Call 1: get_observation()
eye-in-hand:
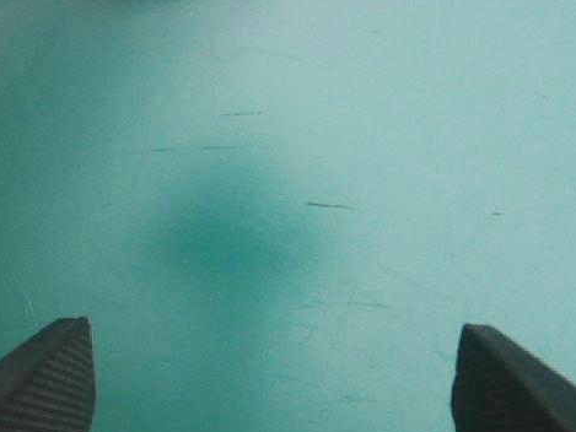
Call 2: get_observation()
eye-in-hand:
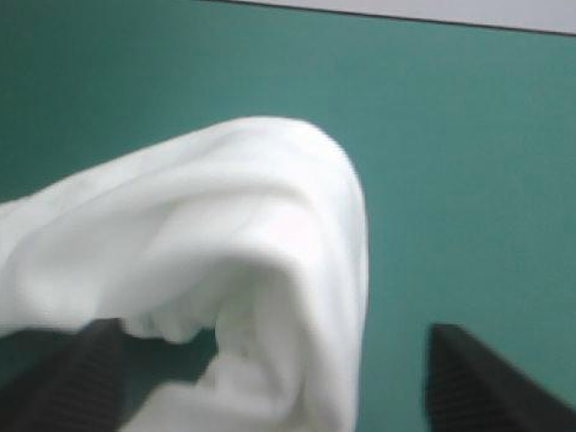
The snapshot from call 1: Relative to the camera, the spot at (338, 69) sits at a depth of 26.5 centimetres.
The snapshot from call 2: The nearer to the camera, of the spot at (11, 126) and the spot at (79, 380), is the spot at (79, 380).
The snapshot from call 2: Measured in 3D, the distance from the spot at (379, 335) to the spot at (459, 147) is 8.4 centimetres.
